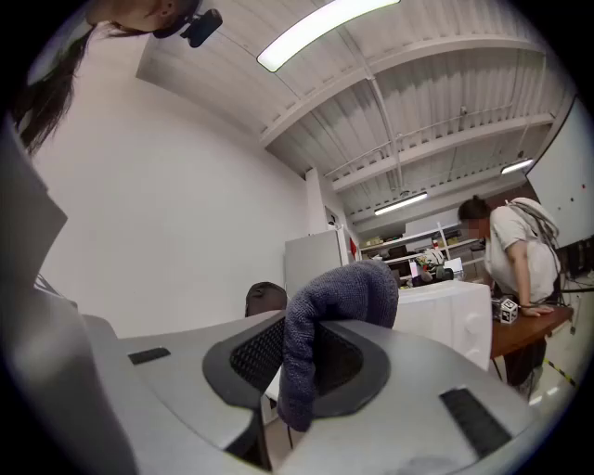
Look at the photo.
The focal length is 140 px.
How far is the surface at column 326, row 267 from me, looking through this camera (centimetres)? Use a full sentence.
The surface at column 326, row 267 appears at a camera distance of 104.1 centimetres.

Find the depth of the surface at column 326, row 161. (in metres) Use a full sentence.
The estimated depth of the surface at column 326, row 161 from the camera is 2.092 metres.

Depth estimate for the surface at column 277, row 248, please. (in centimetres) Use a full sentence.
Seen from the camera, the surface at column 277, row 248 lies at a depth of 133.8 centimetres.

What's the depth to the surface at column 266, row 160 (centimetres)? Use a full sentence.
The distance between the lens and the surface at column 266, row 160 is 156.4 centimetres.

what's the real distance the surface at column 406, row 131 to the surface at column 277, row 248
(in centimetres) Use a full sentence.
The straight-line distance between the surface at column 406, row 131 and the surface at column 277, row 248 is 241.5 centimetres.

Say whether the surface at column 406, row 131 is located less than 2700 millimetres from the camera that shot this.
Yes

